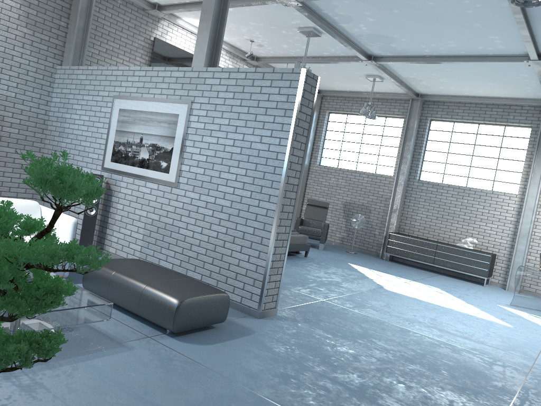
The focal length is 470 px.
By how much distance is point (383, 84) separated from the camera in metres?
10.8

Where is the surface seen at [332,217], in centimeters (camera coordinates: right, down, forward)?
(164, 39, 1245)

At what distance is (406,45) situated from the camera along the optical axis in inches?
309

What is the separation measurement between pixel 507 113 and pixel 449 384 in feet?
26.5

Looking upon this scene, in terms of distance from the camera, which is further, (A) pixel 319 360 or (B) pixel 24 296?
(A) pixel 319 360

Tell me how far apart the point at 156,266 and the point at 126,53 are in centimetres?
490

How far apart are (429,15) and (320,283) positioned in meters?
4.08

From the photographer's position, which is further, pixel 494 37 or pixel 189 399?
pixel 494 37

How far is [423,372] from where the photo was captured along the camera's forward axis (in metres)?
3.98

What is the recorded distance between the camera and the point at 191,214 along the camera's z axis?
5.29 metres

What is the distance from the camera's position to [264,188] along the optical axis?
4.72 meters

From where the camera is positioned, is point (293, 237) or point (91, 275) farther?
point (293, 237)

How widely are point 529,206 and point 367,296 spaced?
5.09 meters

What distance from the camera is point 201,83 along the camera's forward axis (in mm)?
5342

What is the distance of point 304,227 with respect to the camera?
10810mm

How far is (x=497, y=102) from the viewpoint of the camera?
10067mm

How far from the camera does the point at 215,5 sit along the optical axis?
5352mm

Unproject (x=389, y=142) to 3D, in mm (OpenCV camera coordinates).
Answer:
(3006, -1520, 11875)

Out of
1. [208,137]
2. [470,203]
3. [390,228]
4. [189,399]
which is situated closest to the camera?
[189,399]

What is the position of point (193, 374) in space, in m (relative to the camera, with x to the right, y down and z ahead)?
(-0.52, 1.15, 3.16)

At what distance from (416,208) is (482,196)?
4.85 ft

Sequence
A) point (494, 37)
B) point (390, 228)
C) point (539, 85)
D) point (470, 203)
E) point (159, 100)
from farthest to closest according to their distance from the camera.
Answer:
point (390, 228)
point (470, 203)
point (539, 85)
point (494, 37)
point (159, 100)

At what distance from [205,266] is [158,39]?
16.5 ft
